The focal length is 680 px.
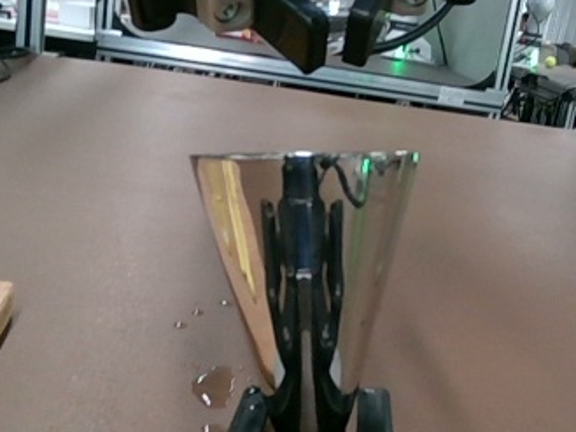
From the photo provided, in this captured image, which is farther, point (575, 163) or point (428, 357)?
point (575, 163)

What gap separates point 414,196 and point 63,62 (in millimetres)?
829

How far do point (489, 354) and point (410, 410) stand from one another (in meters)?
0.09

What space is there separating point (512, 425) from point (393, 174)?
263 mm

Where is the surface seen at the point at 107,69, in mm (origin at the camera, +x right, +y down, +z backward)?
(-330, -273, -1275)

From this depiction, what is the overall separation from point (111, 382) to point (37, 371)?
0.04 meters

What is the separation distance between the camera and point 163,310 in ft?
1.35

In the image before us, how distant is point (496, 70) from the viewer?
77.33 inches

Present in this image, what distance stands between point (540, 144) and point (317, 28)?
1061 millimetres

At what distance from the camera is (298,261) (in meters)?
0.12

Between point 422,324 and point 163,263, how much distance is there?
180 mm

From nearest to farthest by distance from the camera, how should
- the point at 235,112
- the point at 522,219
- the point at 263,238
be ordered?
the point at 263,238, the point at 522,219, the point at 235,112

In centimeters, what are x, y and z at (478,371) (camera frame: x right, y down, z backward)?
(11.0, 9.0, -38.7)

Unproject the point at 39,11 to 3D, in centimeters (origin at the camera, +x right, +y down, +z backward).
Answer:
(-46.4, -38.6, -130.0)

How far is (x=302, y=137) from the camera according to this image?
95.3 centimetres

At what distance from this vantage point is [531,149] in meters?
1.14

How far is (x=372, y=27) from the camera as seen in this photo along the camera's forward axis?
250mm

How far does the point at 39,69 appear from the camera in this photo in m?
1.16

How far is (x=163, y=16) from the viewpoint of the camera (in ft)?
0.88

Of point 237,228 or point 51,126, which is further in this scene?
point 51,126

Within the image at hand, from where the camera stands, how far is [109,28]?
1966mm

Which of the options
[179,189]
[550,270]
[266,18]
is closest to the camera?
[266,18]
